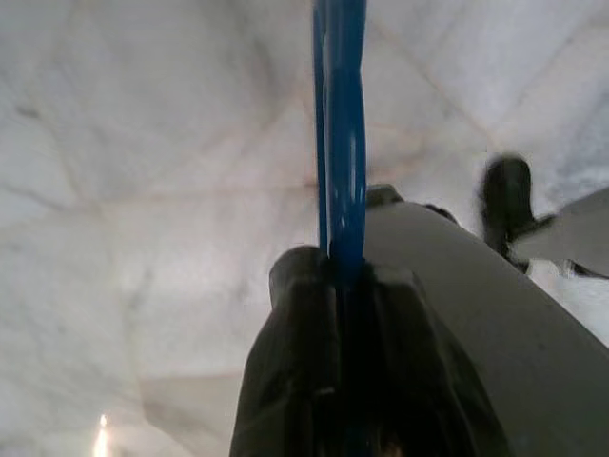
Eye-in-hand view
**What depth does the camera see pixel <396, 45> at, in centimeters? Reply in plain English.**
The estimated depth of pixel <396, 45> from the camera is 53.9 centimeters.

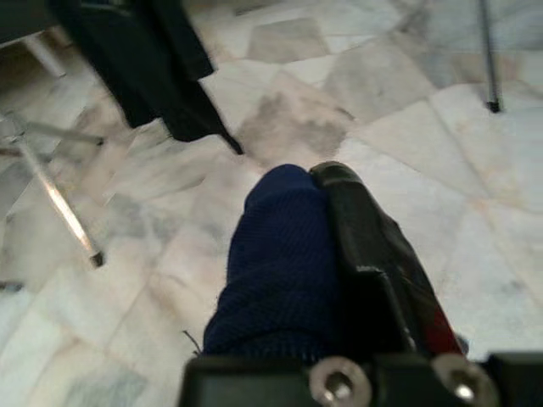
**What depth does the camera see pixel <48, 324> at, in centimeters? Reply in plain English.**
The estimated depth of pixel <48, 324> from the camera is 83.9 centimeters.

